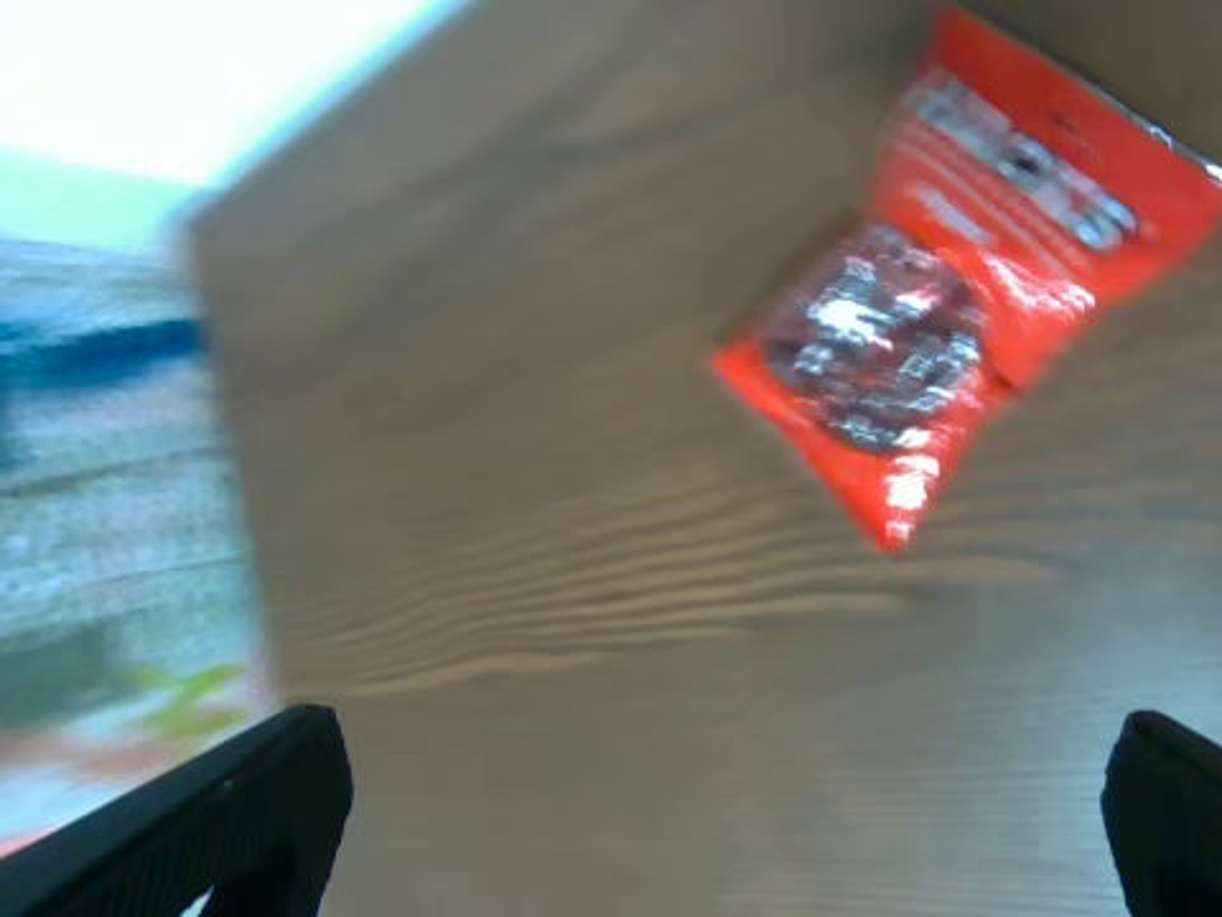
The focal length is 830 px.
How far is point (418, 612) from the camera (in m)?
0.46
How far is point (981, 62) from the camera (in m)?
0.28
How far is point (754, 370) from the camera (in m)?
0.32
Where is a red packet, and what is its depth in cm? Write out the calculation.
Location: (968, 268)
Endpoints: (777, 423), (1104, 94)
Span in pixels = √((1104 - 777)² + (423 - 94)²) = 464 px
Real span ≈ 15.4 cm
Depth = focal length × real span / span in pixels = 830 × 15.4 / 464 = 27.5 cm
